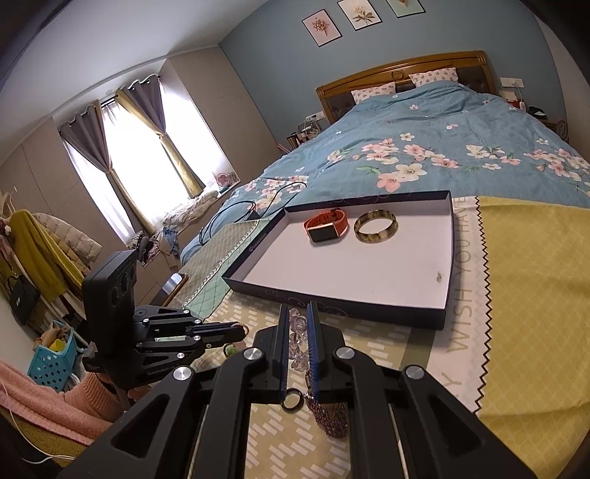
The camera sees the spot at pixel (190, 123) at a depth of 2.16 m.
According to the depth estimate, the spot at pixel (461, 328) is 0.15 m from the camera.
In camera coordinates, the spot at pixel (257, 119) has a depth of 2.59 m.
